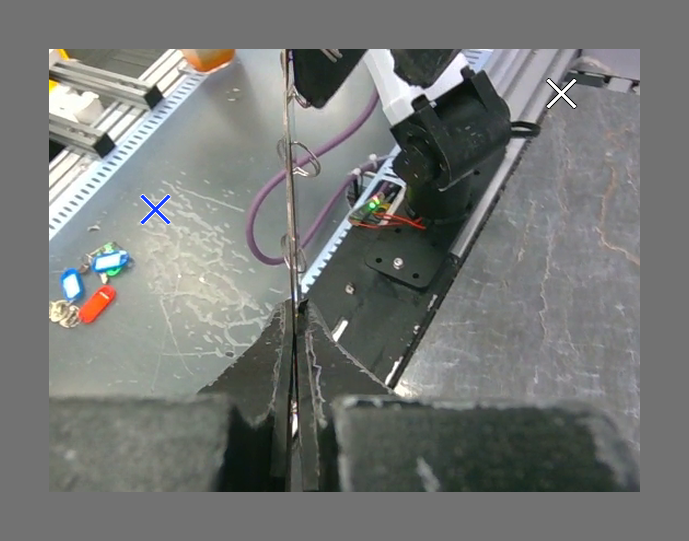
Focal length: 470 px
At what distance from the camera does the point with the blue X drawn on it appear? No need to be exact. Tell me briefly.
Around 57 centimeters.
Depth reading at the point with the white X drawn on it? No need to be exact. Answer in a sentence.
That's 56 centimeters.
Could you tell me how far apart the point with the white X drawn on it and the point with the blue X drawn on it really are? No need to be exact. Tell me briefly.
About 50 centimeters apart.
